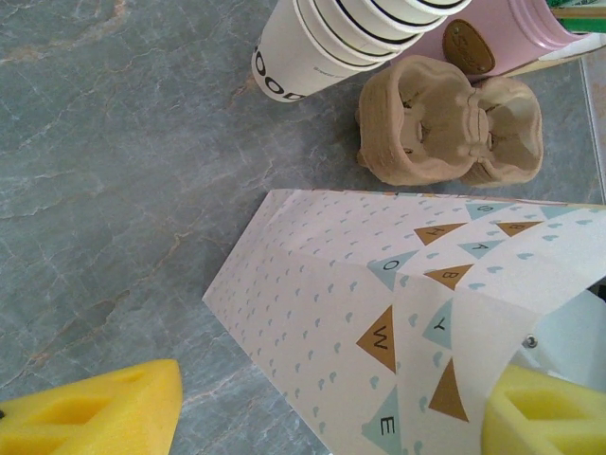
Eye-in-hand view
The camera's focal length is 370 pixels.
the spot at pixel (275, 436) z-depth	13.1in
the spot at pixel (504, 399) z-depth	2.6in
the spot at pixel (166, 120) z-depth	11.7in
